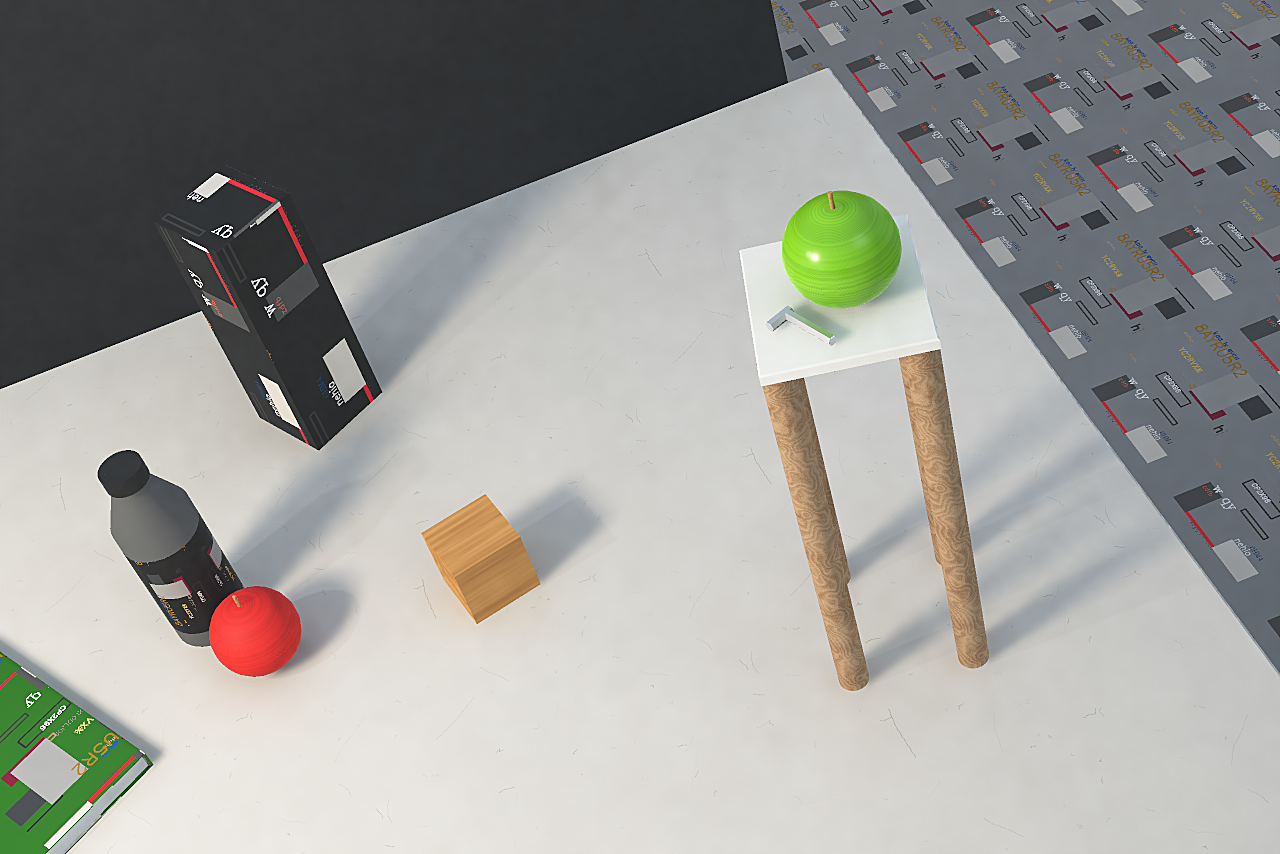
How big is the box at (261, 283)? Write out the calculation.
Actual span ~ 21.3 cm
Endpoints: (206, 181), (341, 429)
Apparent span = sqrt((341 - 206)**2 + (429 - 181)**2) = 282 px
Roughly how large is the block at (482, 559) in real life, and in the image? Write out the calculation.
Actual span ~ 7.0 cm
Endpoints: (454, 513), (509, 602)
Apparent span = sqrt((509 - 454)**2 + (602 - 513)**2) = 105 px
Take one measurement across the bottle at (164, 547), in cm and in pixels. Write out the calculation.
Actual span ~ 5.4 cm
Endpoints: (133, 568), (203, 522)
Apparent span = sqrt((203 - 133)**2 + (568 - 522)**2) = 84 px
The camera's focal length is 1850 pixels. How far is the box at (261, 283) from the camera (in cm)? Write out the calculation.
Distance from the camera = focal length * actual span / apparent span = 1850 * 21.3 / 282 = 139.7 cm
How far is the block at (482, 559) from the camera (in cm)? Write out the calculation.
Distance from the camera = focal length * actual span / apparent span = 1850 * 7.0 / 105 = 123.3 cm
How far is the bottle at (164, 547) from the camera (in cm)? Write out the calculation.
Distance from the camera = focal length * actual span / apparent span = 1850 * 5.4 / 84 = 118.9 cm
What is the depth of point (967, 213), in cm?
252.1
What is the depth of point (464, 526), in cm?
123.3
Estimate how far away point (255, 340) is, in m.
1.318
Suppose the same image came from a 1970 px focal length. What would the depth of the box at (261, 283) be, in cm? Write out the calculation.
Distance from the camera = focal length * actual span / apparent span = 1970 * 21.3 / 282 = 148.8 cm
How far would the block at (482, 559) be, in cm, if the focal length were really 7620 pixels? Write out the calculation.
Distance from the camera = focal length * actual span / apparent span = 7620 * 7.0 / 105 = 508.0 cm
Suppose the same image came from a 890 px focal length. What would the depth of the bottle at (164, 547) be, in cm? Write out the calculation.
Distance from the camera = focal length * actual span / apparent span = 890 * 5.4 / 84 = 57.2 cm
